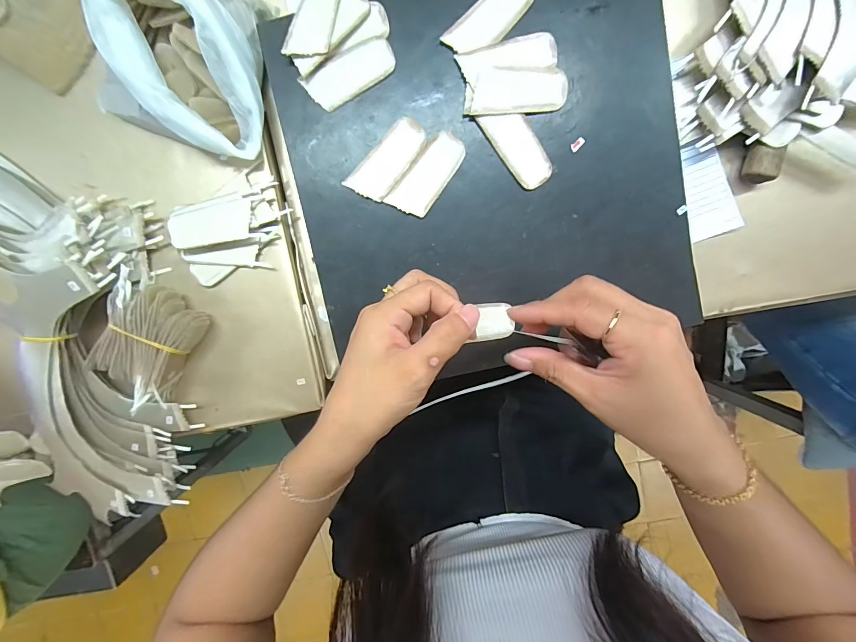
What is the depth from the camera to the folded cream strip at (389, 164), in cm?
29.4
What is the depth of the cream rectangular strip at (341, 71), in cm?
28.5
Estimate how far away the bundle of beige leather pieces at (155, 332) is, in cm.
31.7
